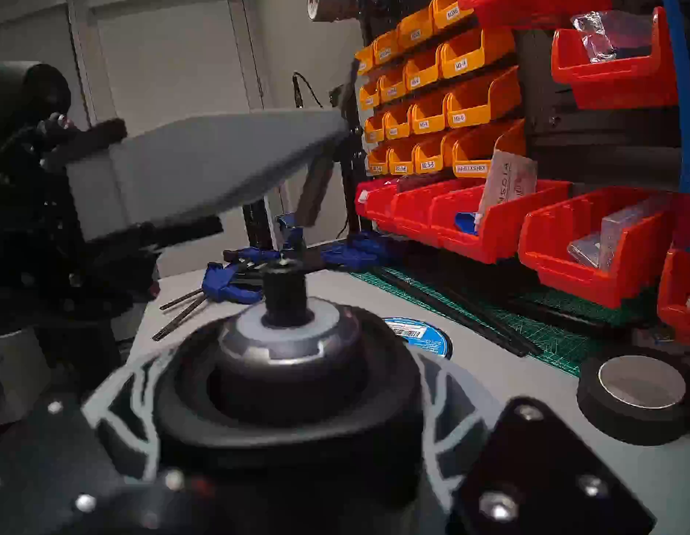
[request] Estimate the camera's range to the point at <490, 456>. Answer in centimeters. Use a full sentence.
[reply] Along the camera's viewing axis, the point at <490, 456> is 6.9 centimeters out.
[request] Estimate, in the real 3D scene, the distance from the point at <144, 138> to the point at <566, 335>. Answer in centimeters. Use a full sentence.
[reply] A straight line from the point at <144, 138> to the point at <566, 335> would be 47.2 centimeters long.
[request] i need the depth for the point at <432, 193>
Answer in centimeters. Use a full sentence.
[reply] Measured from the camera, the point at <432, 193> is 58.6 centimeters away.
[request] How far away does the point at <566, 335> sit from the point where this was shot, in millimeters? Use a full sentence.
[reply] The distance from the camera to the point at <566, 335> is 420 millimeters.
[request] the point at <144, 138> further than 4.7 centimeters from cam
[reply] Yep.
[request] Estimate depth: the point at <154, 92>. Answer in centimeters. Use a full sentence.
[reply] The distance between the lens and the point at <154, 92> is 199.6 centimeters.
